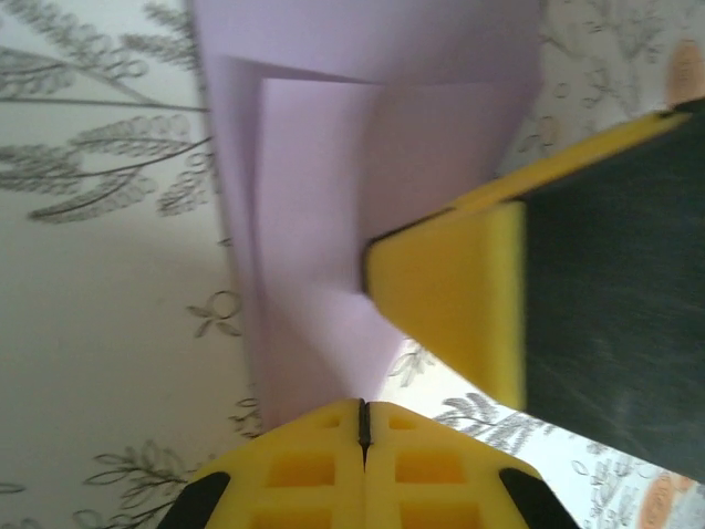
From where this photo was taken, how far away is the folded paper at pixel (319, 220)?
0.092 metres
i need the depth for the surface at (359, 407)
0.085 metres
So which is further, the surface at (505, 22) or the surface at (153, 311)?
The surface at (505, 22)
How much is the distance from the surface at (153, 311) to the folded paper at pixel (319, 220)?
0.037 metres
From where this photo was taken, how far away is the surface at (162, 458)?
0.081 metres
